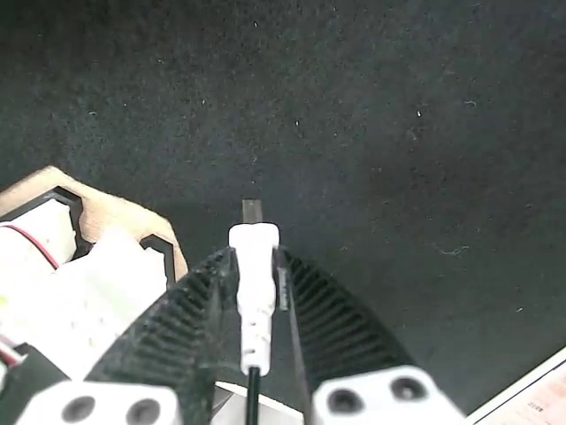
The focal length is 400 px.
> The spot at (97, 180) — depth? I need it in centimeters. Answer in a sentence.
In camera coordinates, the spot at (97, 180) has a depth of 20.2 centimeters.
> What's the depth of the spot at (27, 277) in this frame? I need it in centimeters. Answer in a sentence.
The spot at (27, 277) lies at roughly 19.5 centimeters from the camera.
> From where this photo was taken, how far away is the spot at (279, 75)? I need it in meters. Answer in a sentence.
The spot at (279, 75) is at a depth of 0.183 meters.
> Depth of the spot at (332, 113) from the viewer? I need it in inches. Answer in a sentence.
The z-distance from the camera to the spot at (332, 113) is 7.5 inches.
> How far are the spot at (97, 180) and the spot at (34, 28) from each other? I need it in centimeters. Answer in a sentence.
Taking depth into account, the spot at (97, 180) and the spot at (34, 28) are 7.1 centimeters apart.
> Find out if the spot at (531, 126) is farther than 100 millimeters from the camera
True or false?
True.
